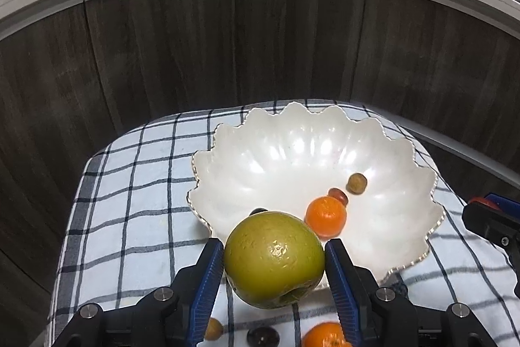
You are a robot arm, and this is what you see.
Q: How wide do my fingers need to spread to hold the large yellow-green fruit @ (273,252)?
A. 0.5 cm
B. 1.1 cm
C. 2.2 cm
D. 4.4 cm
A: D
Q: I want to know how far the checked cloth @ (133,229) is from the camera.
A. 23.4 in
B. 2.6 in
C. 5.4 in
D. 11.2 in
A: D
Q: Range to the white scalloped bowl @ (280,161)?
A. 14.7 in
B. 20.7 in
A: A
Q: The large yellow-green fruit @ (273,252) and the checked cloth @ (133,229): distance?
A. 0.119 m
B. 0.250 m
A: B
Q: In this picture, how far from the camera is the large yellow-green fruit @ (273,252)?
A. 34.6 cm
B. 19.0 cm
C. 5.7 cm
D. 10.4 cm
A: D
